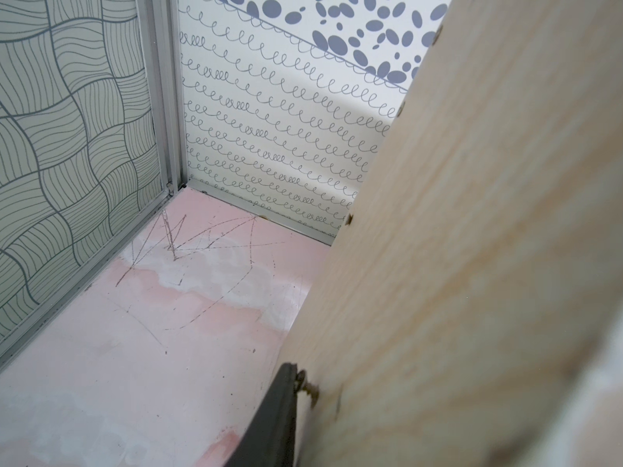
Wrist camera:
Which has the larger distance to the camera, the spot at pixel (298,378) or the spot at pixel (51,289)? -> The farther one is the spot at pixel (51,289).
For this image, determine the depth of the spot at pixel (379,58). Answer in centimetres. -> It's 31.1 cm away.
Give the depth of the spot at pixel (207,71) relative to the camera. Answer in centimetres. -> 37.9 cm.
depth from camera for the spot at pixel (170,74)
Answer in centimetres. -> That's 37.6 cm.
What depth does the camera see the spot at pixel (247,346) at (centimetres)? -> That's 33.7 cm.
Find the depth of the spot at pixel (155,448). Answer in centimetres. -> I'd estimate 26.2 cm.
